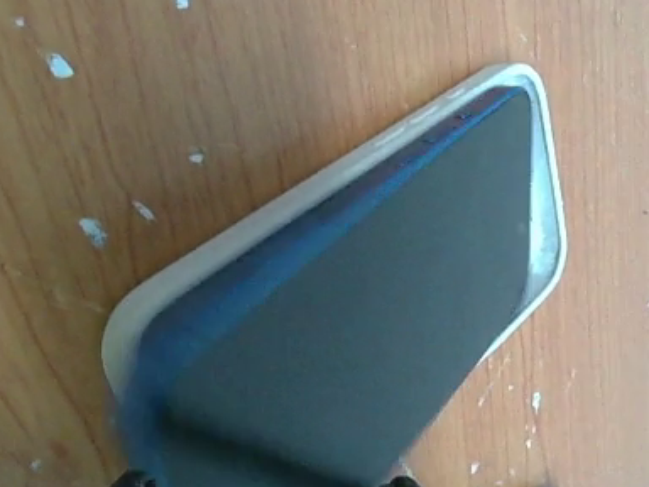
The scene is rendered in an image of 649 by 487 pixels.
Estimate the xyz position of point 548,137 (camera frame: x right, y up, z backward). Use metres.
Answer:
(0.072, 0.034, -0.223)

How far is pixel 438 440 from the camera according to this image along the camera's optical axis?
0.21 metres

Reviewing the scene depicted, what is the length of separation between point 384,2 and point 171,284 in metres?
0.09

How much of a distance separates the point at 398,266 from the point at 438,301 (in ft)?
0.08

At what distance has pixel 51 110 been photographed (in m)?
0.12

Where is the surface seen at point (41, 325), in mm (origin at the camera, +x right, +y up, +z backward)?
(-53, -15, -118)

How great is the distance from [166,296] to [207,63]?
49 mm

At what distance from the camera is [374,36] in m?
0.17

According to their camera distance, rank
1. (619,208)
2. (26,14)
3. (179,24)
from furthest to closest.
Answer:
(619,208)
(179,24)
(26,14)

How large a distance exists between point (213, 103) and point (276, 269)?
38mm

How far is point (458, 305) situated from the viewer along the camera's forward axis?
18.6 cm

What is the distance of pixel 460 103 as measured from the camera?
185mm

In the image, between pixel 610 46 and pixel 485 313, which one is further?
pixel 610 46

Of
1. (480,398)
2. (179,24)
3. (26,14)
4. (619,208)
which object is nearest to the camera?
(26,14)

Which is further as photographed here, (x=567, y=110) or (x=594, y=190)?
(x=594, y=190)

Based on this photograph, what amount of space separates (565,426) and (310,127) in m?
0.18

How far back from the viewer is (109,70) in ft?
0.40

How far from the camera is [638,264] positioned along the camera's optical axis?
297 mm

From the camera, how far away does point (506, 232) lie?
0.20 metres

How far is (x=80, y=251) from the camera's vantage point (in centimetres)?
12.2

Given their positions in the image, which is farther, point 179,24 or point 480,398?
point 480,398

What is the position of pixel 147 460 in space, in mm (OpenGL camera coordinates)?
(-34, -42, -124)

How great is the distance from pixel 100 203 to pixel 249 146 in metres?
0.04
